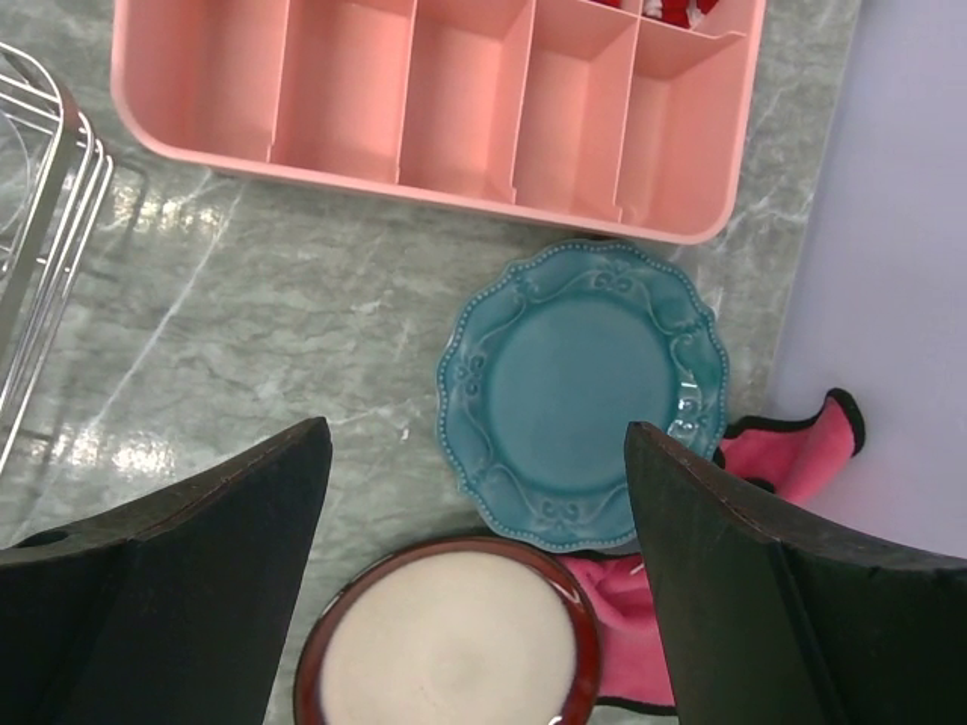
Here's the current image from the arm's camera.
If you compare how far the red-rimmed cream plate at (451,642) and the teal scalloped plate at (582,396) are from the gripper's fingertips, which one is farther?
red-rimmed cream plate
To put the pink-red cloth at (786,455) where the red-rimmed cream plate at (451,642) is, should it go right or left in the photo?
left
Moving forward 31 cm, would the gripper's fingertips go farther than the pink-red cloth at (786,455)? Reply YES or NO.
YES
